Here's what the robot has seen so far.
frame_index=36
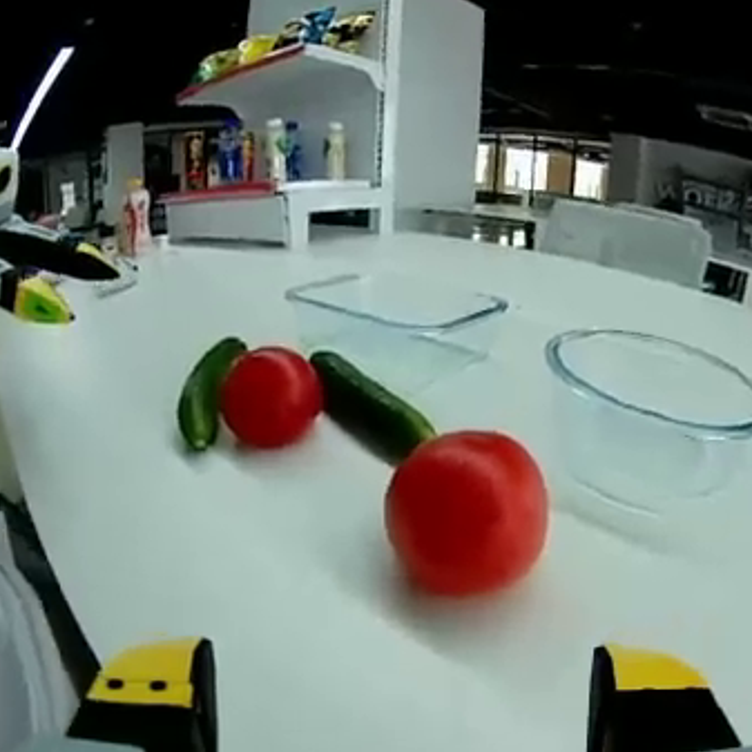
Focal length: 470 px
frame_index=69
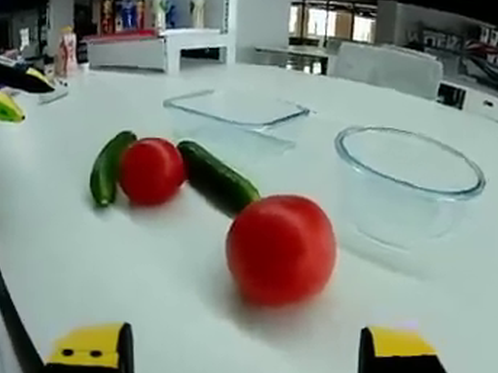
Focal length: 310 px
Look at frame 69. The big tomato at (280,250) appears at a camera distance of 6.8 inches.
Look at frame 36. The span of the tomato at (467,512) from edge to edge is 2.7 inches.
